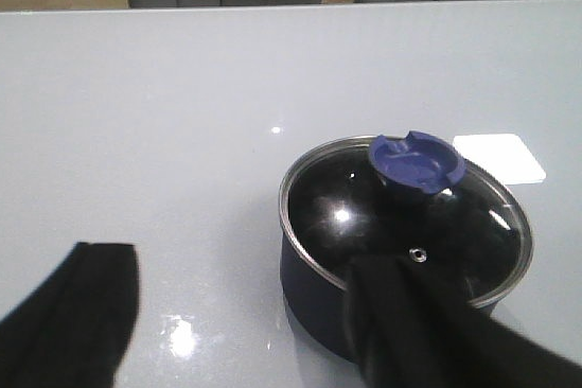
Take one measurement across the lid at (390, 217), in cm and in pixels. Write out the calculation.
True size ≈ 17.0 cm
Opposite edges: (280, 203), (530, 235)
Size in pixels = √((530 - 280)² + (235 - 203)²) = 252 px
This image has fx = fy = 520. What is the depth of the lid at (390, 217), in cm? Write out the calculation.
Distance = focal length · true size / size in pixels = 520 · 17.0 / 252 = 35.1 cm
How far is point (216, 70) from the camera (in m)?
0.694
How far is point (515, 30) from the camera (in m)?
0.793
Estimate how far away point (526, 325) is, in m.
0.404
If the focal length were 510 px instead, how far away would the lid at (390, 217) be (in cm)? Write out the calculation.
Distance = focal length · true size / size in pixels = 510 · 17.0 / 252 = 34.4 cm
